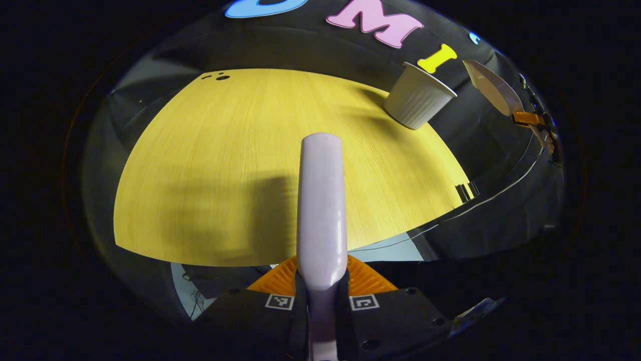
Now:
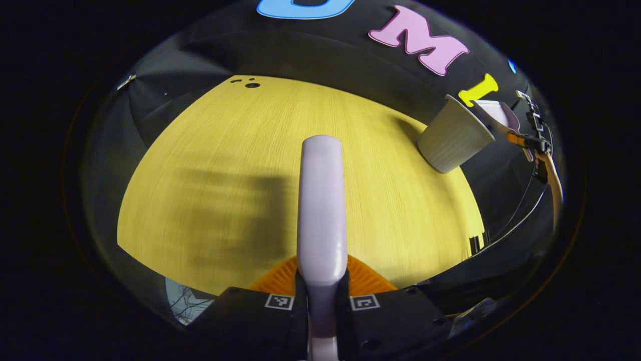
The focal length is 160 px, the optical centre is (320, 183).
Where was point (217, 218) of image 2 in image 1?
[211, 187]
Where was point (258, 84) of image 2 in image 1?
[228, 76]
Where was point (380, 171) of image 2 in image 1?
[353, 131]
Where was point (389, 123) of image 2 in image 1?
[356, 94]
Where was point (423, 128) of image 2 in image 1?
[387, 94]
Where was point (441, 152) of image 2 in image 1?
[409, 112]
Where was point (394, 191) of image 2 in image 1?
[370, 146]
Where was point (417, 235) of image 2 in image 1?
[402, 182]
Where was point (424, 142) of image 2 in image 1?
[391, 105]
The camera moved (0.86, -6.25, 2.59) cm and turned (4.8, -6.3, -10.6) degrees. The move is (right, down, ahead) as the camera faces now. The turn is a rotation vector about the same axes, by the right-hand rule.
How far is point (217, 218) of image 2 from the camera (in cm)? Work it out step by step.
In image 1: (211, 187)
Lens distortion: too large to triangulate
Depth ≈ 19.4 cm
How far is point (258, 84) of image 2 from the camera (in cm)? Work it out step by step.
In image 1: (228, 76)
Lens distortion: too large to triangulate
Depth ≈ 43.4 cm
